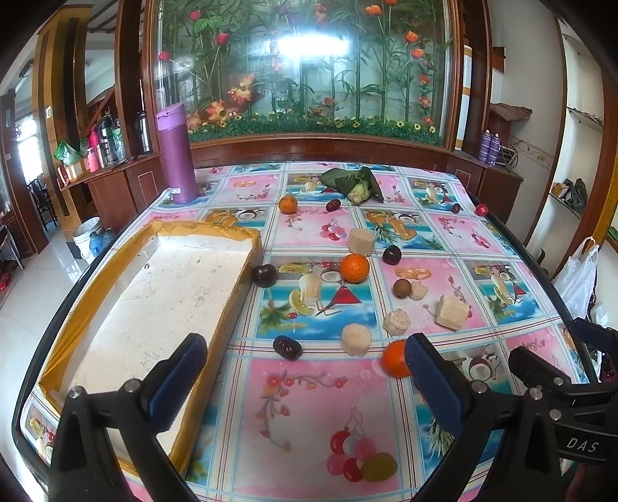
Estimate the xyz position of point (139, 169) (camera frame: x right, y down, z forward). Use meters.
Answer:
(-1.004, -0.587, 1.093)

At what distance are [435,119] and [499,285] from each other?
4.312 feet

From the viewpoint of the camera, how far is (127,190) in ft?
3.632

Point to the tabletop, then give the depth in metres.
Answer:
(309, 417), 0.161 metres

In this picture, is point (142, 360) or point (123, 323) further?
point (123, 323)

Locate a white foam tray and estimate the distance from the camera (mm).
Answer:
(162, 294), 257 mm

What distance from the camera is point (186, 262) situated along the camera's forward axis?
0.985 ft

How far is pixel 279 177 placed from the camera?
1.712 ft

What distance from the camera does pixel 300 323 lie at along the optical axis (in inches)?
9.20

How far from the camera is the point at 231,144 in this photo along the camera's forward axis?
1.139 m

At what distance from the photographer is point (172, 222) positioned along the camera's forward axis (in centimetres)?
30.1

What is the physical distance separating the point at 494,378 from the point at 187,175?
60.7 centimetres

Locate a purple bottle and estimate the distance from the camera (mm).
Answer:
(176, 155), 396 mm

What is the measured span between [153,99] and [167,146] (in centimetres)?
108.2

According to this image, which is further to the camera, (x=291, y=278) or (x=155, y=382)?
(x=291, y=278)

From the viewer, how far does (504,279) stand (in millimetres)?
275

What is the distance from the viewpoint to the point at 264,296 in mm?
261

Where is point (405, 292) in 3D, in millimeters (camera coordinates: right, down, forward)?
(111, 29, 246)

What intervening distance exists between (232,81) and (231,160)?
479 millimetres

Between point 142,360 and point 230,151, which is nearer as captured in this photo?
point 142,360
